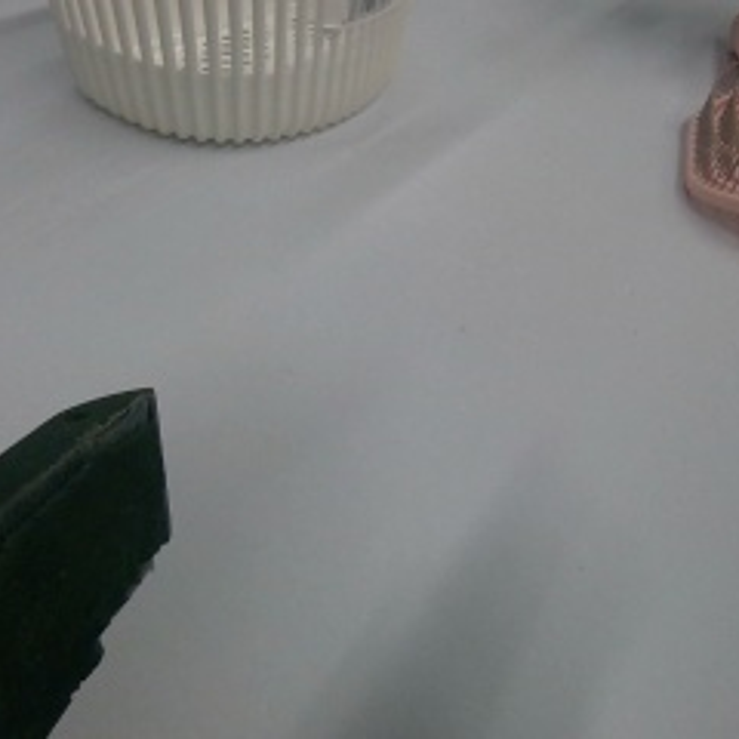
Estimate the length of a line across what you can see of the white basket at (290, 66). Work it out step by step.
True span: about 12.9 cm
Edge pixels: (72, 70), (392, 70)
Span in pixels = 392 - 72 = 320 px
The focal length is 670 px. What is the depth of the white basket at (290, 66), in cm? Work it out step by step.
Depth = focal length * true span / span in pixels = 670 * 12.9 / 320 = 27.0 cm
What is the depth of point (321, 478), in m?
0.181
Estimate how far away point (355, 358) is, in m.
0.210
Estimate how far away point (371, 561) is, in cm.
16.8
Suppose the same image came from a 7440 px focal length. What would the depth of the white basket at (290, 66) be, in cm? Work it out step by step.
Depth = focal length * true span / span in pixels = 7440 * 12.9 / 320 = 299.9 cm
